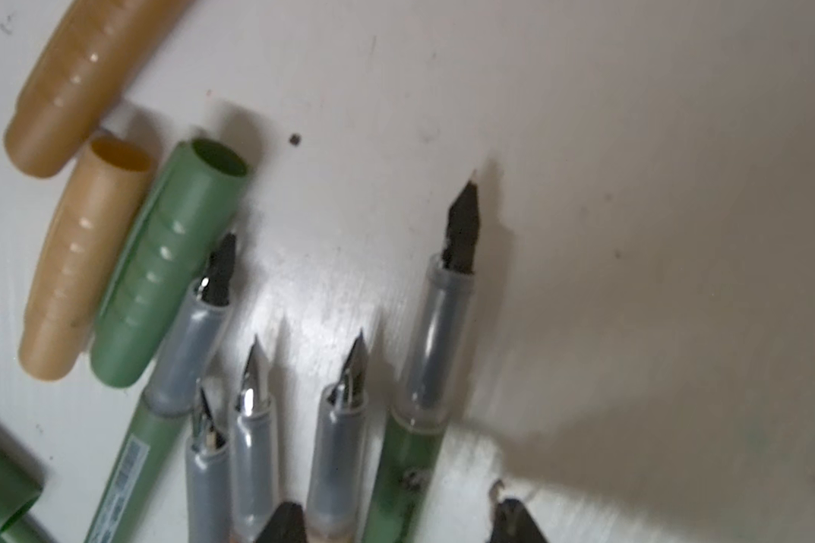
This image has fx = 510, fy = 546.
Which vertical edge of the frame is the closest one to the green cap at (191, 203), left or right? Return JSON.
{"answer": "left"}
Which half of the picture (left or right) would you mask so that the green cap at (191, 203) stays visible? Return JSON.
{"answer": "right"}
